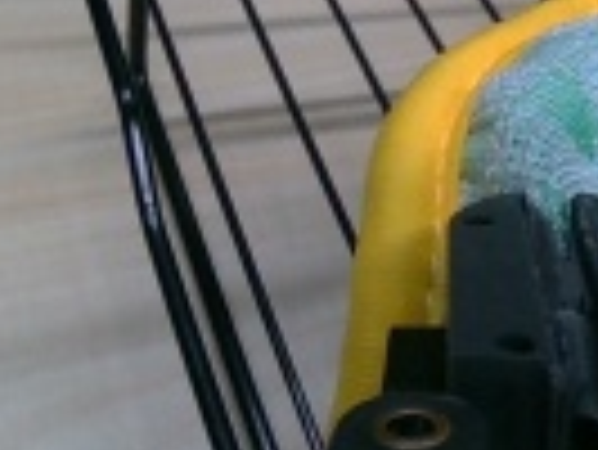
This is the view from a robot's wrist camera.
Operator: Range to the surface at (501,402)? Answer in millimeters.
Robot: 77mm
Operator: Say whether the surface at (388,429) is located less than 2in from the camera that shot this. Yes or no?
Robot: No
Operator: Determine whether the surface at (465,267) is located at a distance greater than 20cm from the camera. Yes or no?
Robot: No
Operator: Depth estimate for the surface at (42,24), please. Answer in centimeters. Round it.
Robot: 24cm
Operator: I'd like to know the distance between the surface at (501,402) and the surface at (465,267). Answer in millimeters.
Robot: 18mm
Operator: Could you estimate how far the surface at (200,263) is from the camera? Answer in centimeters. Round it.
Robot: 20cm
